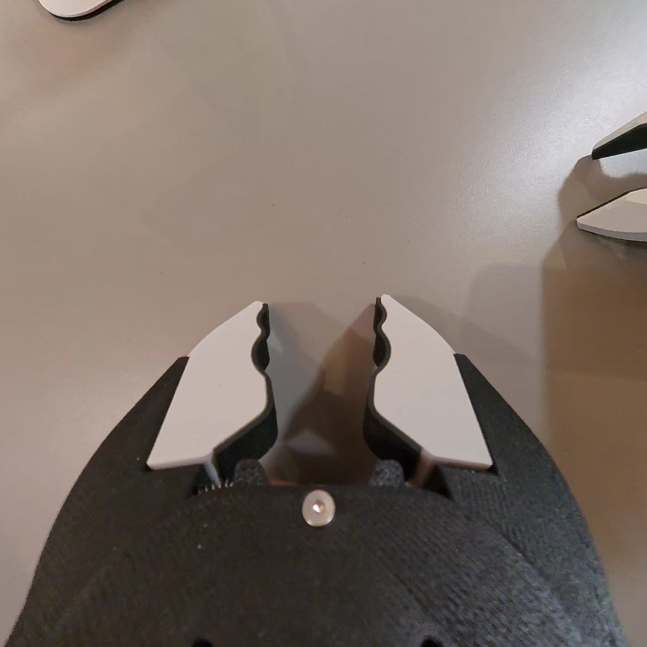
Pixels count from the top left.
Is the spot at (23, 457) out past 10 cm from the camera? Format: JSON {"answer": true}
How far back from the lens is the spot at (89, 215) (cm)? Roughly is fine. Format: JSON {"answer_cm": 16}
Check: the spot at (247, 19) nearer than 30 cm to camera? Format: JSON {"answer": true}
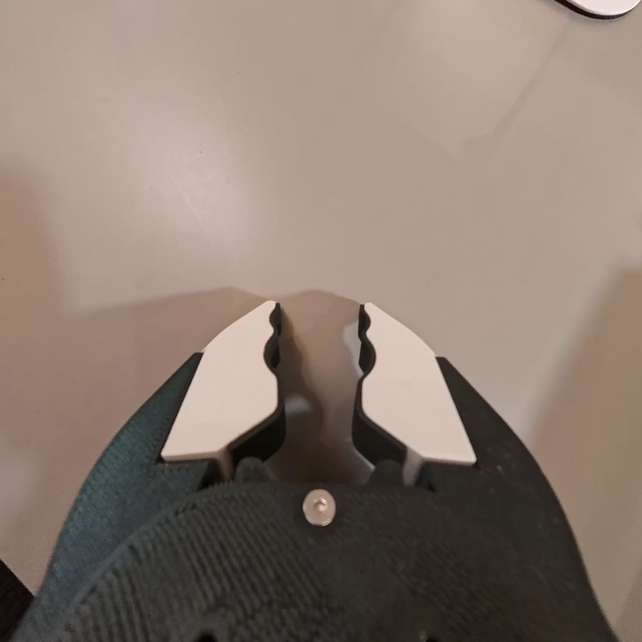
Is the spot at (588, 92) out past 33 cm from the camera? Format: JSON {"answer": false}
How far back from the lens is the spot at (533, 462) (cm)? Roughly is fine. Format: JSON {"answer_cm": 6}
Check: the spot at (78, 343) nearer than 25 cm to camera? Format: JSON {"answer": true}
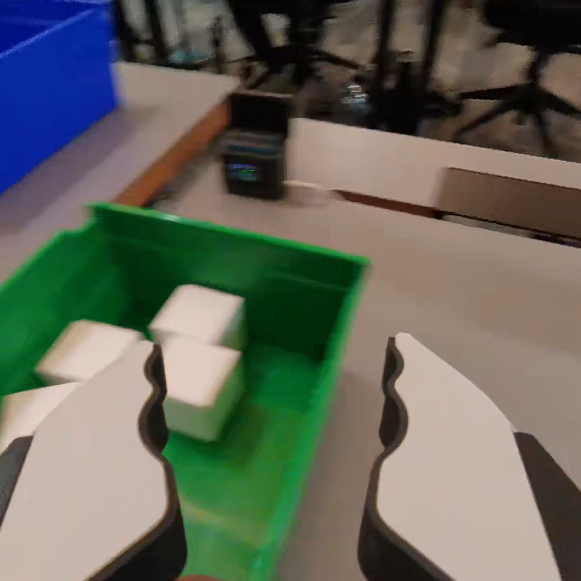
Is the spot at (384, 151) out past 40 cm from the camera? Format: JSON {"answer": true}
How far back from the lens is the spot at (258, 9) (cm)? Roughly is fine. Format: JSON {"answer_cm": 209}
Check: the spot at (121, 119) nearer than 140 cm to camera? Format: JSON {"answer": true}
